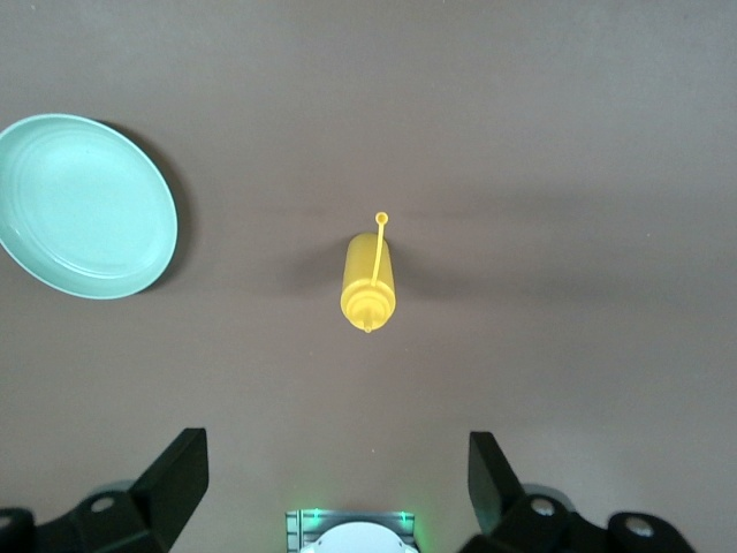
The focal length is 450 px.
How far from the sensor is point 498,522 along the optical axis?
0.355 feet

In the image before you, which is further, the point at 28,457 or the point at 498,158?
the point at 28,457

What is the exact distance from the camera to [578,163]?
47.8 centimetres

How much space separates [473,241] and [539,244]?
76 mm

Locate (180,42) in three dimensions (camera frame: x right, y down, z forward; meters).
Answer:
(-0.186, -0.230, 0.429)

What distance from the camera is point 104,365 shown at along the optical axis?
22.36 inches

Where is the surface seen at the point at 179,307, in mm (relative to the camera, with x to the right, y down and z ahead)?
(-233, 35, 538)

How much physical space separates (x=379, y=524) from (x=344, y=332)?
1.117 feet

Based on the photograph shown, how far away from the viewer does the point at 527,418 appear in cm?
60.9

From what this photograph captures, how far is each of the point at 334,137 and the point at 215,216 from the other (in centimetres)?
15.8

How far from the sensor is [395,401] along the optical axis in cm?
59.6

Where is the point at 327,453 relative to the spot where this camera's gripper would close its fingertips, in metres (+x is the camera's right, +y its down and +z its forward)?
(-0.051, 0.188, 0.465)

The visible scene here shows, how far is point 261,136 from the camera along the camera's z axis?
0.46 meters

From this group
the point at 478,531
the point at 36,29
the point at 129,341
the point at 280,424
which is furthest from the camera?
the point at 478,531

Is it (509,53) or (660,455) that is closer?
(509,53)

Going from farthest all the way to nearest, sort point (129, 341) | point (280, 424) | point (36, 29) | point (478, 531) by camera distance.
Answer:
point (478, 531) > point (280, 424) > point (129, 341) > point (36, 29)

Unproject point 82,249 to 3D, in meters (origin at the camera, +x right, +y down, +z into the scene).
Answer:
(-0.329, -0.033, 0.503)

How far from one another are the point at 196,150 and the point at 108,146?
0.09 meters

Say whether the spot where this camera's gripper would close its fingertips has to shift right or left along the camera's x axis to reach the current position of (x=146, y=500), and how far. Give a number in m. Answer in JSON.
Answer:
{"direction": "left", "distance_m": 0.047}

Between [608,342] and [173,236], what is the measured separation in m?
0.54

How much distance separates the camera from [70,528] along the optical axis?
98mm

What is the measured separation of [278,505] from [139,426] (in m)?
0.23

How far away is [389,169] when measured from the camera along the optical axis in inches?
18.82

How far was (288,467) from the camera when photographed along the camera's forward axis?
0.64 meters

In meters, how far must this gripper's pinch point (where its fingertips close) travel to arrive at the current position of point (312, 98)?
0.38

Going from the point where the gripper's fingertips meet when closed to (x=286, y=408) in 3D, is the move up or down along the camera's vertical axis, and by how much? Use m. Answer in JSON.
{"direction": "down", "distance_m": 0.115}

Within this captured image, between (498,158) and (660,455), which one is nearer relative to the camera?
(498,158)
